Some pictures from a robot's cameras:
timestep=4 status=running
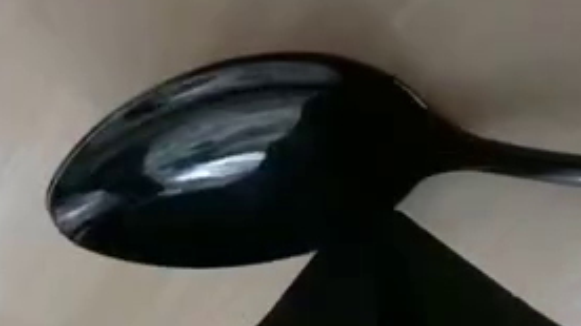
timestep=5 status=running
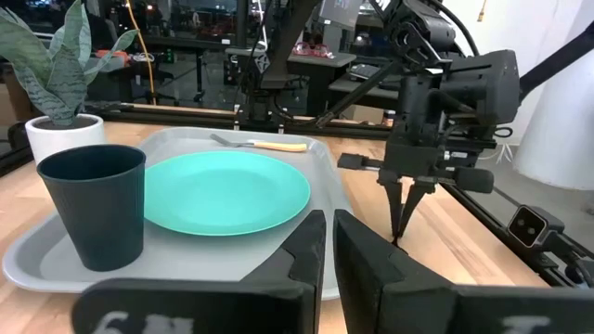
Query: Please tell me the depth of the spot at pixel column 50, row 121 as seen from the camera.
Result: ~17.6 inches.
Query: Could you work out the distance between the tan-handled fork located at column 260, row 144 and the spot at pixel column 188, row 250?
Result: ~13.7 inches.
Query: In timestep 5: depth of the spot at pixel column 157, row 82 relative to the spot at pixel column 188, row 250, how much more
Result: ~111.0 inches.
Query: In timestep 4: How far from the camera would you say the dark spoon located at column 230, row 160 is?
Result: ~3.9 inches.
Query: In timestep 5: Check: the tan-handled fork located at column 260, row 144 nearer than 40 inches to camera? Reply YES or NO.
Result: YES.
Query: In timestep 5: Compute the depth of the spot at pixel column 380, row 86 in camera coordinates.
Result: ~43.5 inches.
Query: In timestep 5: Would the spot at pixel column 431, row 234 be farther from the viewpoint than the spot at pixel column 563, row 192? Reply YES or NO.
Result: NO.
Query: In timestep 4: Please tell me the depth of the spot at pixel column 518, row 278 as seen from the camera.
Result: ~4.6 inches.
